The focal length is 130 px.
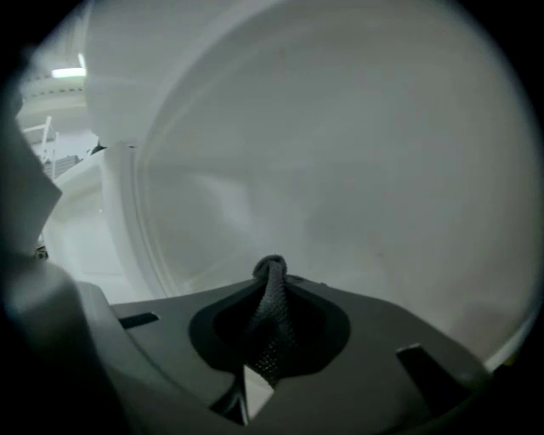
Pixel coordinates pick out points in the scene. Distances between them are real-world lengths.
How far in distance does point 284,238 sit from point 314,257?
5.1 cm

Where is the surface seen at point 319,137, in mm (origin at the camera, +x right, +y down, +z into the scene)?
(62, -107, 152)

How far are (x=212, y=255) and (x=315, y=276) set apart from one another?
0.546ft

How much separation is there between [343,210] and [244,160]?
0.507 ft

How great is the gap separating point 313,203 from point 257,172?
3.54 inches

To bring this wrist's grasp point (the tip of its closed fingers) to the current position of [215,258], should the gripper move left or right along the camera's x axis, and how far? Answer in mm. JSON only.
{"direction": "left", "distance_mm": 87}

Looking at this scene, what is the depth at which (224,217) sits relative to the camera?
191 millimetres

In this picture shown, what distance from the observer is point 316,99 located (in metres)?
0.144

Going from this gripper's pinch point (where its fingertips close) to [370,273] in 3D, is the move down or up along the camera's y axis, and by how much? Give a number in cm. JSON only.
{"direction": "down", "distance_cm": 2.9}

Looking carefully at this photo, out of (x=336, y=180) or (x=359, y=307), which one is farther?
(x=336, y=180)

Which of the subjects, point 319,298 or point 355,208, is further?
point 355,208

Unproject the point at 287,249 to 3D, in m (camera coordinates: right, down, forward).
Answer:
(0.021, 0.048, 0.183)

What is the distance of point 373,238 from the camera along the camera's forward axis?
14.5cm

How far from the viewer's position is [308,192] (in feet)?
0.548

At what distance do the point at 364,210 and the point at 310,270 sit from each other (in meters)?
0.112

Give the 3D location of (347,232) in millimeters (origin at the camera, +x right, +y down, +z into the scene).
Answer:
(98, 21, 156)

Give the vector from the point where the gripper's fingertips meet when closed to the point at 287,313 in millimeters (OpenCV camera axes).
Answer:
(17, 15, -30)

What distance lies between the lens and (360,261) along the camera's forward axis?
15.2 centimetres

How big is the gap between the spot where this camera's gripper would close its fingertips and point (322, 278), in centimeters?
11.0

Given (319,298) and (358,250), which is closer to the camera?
(319,298)

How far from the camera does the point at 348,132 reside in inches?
5.58

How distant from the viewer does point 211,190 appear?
0.186 meters

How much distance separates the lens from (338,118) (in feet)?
0.466

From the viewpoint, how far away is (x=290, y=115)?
15.5cm

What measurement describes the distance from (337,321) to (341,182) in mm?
153
